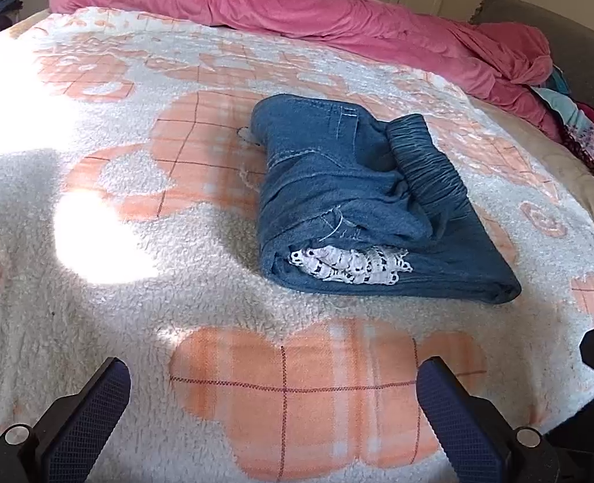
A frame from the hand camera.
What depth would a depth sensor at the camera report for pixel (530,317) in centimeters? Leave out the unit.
23
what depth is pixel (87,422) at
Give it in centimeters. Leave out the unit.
7
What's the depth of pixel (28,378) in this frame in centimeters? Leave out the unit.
12
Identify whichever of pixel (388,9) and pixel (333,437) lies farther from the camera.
pixel (388,9)
